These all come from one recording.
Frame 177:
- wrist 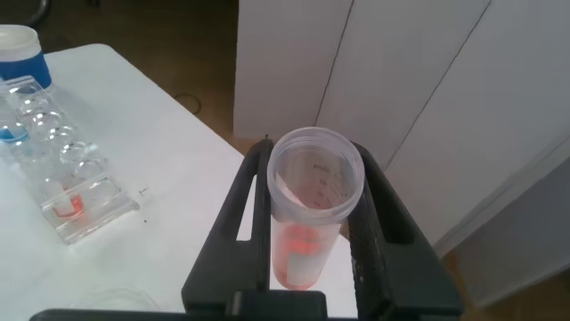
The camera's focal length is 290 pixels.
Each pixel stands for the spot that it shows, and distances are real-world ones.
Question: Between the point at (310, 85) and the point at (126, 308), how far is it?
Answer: ~112.5cm

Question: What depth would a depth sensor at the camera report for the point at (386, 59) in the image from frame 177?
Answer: ~101.8cm

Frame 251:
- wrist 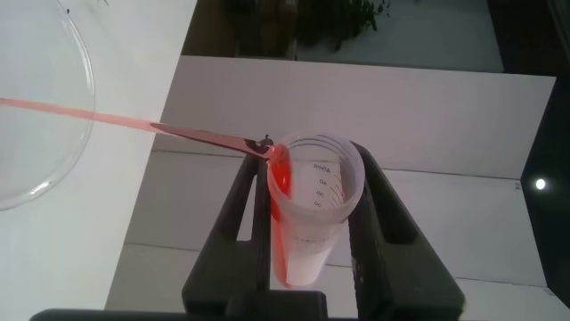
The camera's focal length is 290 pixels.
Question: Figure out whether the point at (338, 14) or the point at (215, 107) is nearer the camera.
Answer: the point at (215, 107)

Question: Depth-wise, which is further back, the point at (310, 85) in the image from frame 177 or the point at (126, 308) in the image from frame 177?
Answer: the point at (310, 85) in the image from frame 177

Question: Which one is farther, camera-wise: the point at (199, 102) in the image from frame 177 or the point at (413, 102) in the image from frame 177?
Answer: the point at (199, 102) in the image from frame 177

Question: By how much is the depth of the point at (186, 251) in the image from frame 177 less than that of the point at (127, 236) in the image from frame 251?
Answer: 74.6cm

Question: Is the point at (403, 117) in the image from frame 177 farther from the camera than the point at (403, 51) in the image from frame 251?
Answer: no

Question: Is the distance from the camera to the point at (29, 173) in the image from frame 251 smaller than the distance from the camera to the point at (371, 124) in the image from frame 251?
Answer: yes

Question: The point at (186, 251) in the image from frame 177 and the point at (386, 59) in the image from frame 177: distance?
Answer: ~95.2cm

